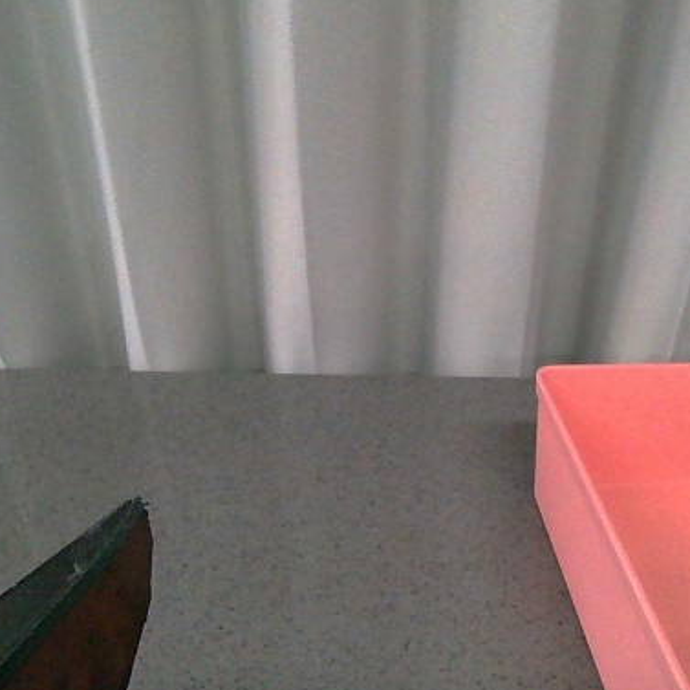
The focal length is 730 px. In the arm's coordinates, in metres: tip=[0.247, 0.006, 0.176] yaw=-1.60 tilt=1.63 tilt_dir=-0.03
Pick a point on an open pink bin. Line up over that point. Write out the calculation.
Open pink bin: pixel (582, 535)
Going straight down, the gripper lands: below the picture
Error right in the picture ≈ 0.104 m
Error up in the picture ≈ 0.248 m
Picture right, in the arm's axes = (cos(yaw), sin(yaw)) = (cos(-1.60), sin(-1.60)) = (-0.029, -1.000)
Picture up, in the arm's axes = (-sin(yaw), cos(yaw)) = (1.000, -0.029)
Move = error right × picture right + error up × picture up = 0.104 × (-0.029, -1.000) + 0.248 × (1.000, -0.029) = (0.245, -0.111) m
Target = tip + move = (0.247, 0.006) + (0.245, -0.111) = (0.492, -0.105) m
Distance to move = √(0.245² + (-0.111)²) = 0.269 m
Lined up to begin with (within 0.02 m)? 0.269 ≥ 0.02, so no
